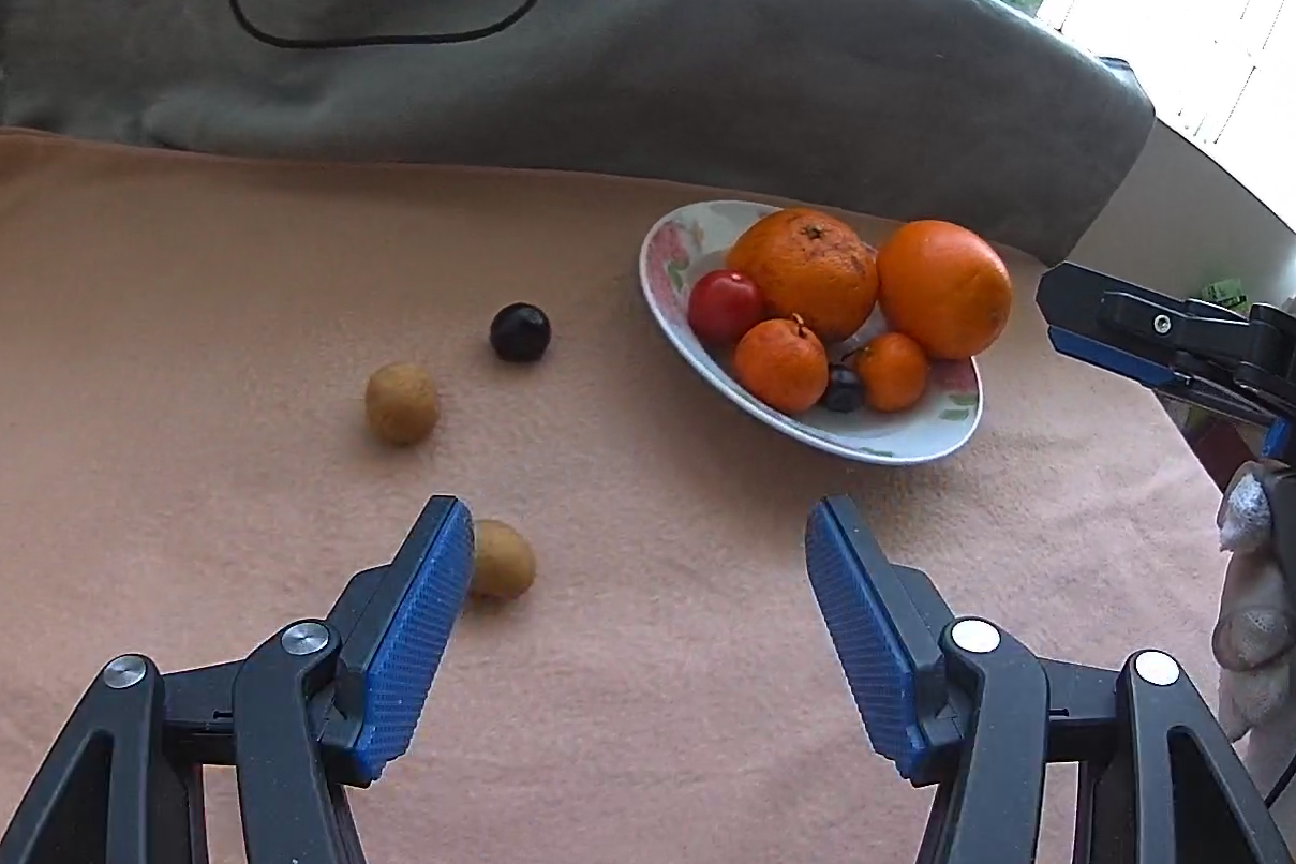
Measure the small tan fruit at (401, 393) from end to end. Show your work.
Real size ~ 2.8 cm
Edges: (401, 362), (401, 445)
Size in the image = 445 - 362 = 83 px
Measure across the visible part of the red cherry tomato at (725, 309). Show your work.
Real size ~ 3.0 cm
Edges: (699, 279), (745, 332)
Size in the image = sqrt((745 - 699)**2 + (332 - 279)**2) = 70 px
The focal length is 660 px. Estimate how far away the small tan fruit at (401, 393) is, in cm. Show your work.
Depth = focal length * real size / size in the image = 660 * 2.8 / 83 = 22.3 cm
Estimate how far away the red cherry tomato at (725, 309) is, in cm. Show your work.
Depth = focal length * real size / size in the image = 660 * 3.0 / 70 = 28.3 cm
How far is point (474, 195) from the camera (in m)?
0.34
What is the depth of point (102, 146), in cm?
25.5
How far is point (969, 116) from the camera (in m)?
0.39
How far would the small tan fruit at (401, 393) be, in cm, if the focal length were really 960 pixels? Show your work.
Depth = focal length * real size / size in the image = 960 * 2.8 / 83 = 32.4 cm
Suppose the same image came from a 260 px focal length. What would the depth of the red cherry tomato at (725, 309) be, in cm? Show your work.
Depth = focal length * real size / size in the image = 260 * 3.0 / 70 = 11.1 cm
